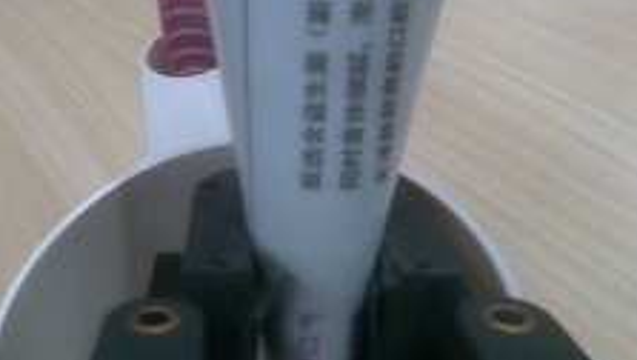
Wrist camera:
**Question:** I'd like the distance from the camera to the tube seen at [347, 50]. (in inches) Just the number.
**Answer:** 2.4

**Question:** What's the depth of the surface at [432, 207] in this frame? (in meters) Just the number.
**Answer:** 0.087

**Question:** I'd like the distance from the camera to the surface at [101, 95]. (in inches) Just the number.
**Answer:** 11.0

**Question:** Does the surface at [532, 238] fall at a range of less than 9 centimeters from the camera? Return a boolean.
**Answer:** false

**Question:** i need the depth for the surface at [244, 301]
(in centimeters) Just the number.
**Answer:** 7.3

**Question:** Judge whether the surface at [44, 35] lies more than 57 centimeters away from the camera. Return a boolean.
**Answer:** false

